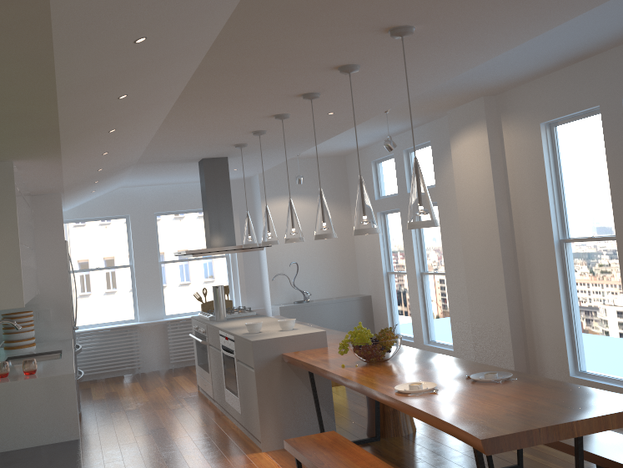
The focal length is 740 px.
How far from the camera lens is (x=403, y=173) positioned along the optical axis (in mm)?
8841

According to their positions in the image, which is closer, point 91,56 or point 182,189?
point 91,56

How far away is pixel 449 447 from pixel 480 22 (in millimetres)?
3017

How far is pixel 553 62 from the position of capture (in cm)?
565

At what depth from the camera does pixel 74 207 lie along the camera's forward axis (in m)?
9.80

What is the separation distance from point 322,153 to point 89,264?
351 centimetres

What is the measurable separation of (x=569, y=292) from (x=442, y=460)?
6.70 ft

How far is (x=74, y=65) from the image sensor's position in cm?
282

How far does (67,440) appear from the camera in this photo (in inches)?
195

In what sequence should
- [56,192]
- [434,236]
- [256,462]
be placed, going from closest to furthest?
[256,462], [56,192], [434,236]

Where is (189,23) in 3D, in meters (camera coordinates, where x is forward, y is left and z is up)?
(2.97, 0.50, 0.86)

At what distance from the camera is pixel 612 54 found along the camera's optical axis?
537cm

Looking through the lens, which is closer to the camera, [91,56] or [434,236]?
[91,56]

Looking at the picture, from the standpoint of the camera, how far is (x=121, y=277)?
10.1 metres

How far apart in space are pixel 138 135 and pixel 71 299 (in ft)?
8.68

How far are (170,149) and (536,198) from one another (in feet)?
11.0

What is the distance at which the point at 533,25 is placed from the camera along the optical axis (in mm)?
3815

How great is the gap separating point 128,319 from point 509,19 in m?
7.71

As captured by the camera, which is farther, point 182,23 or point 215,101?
point 215,101

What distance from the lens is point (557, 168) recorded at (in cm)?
625

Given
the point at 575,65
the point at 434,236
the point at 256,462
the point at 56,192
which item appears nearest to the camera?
the point at 256,462

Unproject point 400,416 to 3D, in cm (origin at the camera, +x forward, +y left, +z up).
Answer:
(568, -68, -138)

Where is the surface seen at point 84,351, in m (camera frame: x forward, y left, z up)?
(9.79, 3.00, -1.55)
